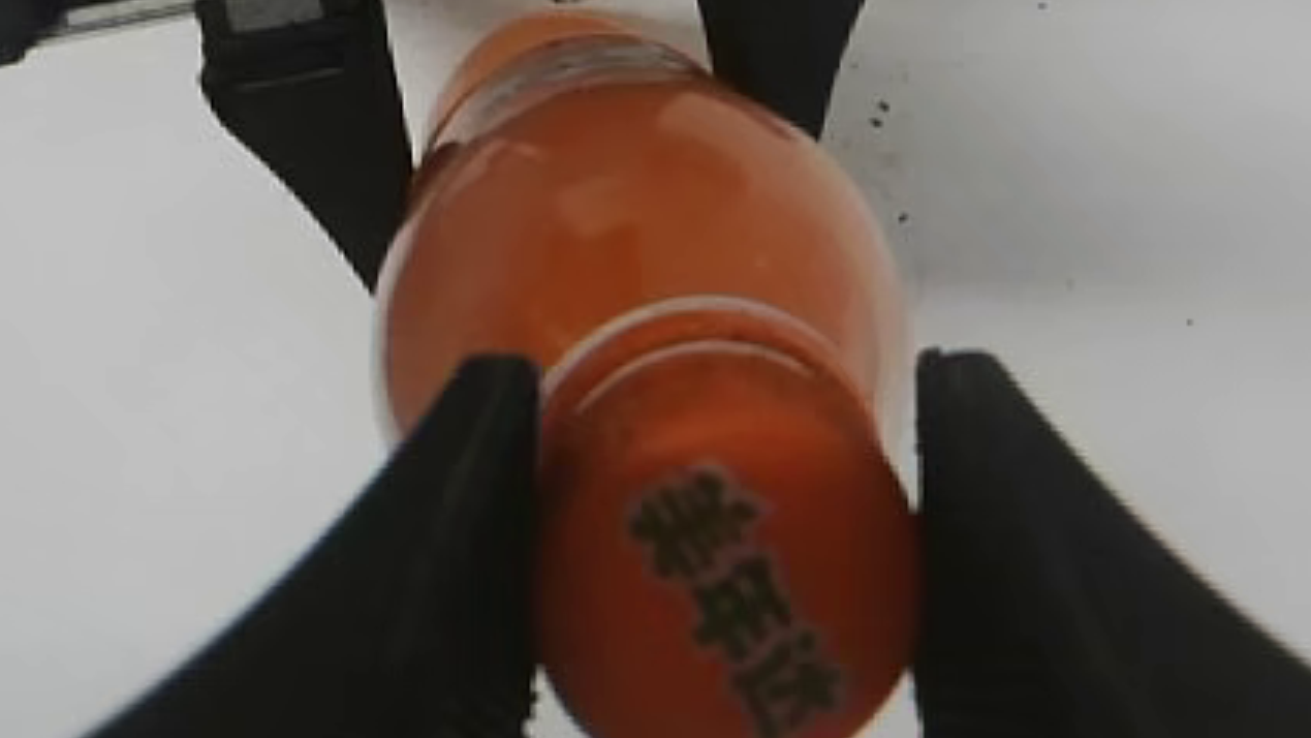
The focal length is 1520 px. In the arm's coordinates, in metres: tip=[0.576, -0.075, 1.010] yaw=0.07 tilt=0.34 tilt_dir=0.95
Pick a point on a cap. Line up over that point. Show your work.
Cap: at (723, 606)
Going straight down, the gripper lands at: (733, 478)
Gap right in the picture: about -0.003 m
Gap up in the picture: about -0.006 m
Picture right, in the arm's axes = (cos(yaw), sin(yaw)) = (cos(0.07), sin(0.07)) = (0.998, 0.070)
Picture up, in the arm's axes = (-sin(yaw), cos(yaw)) = (-0.070, 0.998)
Move = gap right * picture right + gap up * picture up = -0.003 * (0.998, 0.070) + (-0.006) * (-0.070, 0.998) = (-0.003, -0.006) m
New position = tip + move = (0.576, -0.075) + (-0.003, -0.006) = (0.573, -0.081) m
Length of the move = sqrt((-0.003)^2 + (-0.006)^2) = 0.007 m
Lined up already (within 0.02 m)? 0.007 < 0.02, so yes
